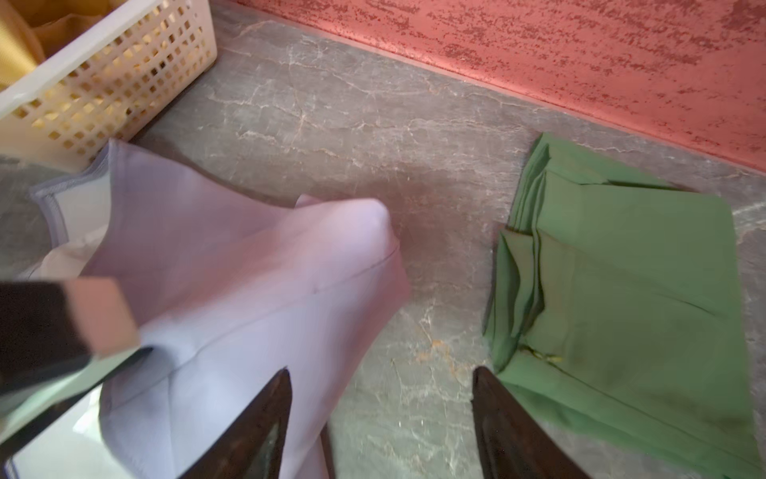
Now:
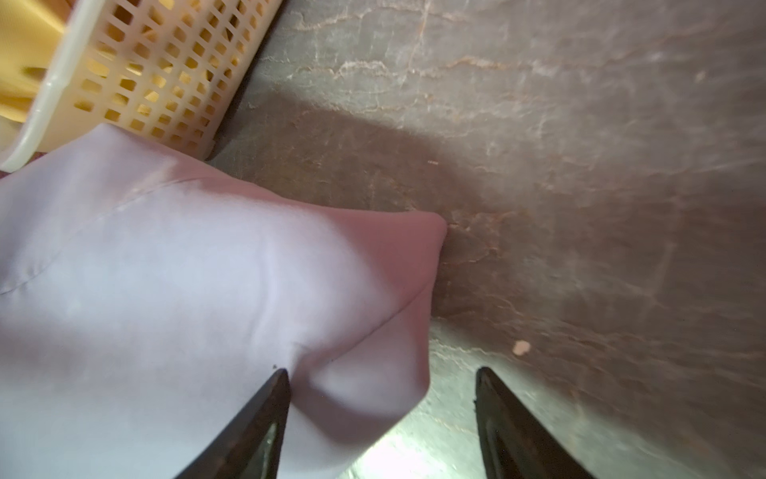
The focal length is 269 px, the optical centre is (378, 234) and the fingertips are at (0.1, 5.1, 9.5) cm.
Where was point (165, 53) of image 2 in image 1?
[102, 92]
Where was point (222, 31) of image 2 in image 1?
[149, 86]
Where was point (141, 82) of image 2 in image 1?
[74, 106]
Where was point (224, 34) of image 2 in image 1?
[150, 88]
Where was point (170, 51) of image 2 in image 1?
[106, 91]
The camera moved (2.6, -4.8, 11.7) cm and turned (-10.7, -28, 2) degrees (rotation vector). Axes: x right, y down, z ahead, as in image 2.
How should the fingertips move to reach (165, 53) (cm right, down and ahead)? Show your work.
Same point in image 1: (102, 92)
Lens distortion: small
Without the rotation = (102, 92) rotated by (10.7, 28, -2) degrees = (275, 81)
Shift in x = 275 - 165 = 110 px
Pixels from centre = 275 - 378 = -103 px
Depth = (focal length * move right - pixels from centre * move ahead) / shift = (269 * 2.6 - (-103) * 11.7) / 110 = (699.4 - (-1205.1)) / 110 = 1904.5 / 110 = 17.3 cm
Right of the camera: about -13.7 cm
Down from the camera: about -10.8 cm
From the fingertips = (right, down, depth) - fingertips = (-13.7, -10.8, 17.3) - (0.1, 5.1, 9.5) = (-13.8, -15.9, 7.8) cm
Between the fingers? no
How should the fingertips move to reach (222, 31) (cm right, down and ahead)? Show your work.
Same point in image 1: (149, 86)
Lens distortion: small
Without the rotation = (149, 86) rotated by (10.7, 28, -2) degrees = (302, 65)
Shift in x = 302 - 222 = 80 px
Pixels from centre = 302 - 378 = -76 px
Depth = (focal length * move right - pixels from centre * move ahead) / shift = (269 * 2.6 - (-76) * 11.7) / 80 = (699.4 - (-889.2)) / 80 = 1588.6 / 80 = 19.9 cm
Right of the camera: about -11.6 cm
Down from the camera: about -14.0 cm
From the fingertips = (right, down, depth) - fingertips = (-11.6, -14.0, 19.9) - (0.1, 5.1, 9.5) = (-11.7, -19.1, 10.4) cm
Between the fingers? no
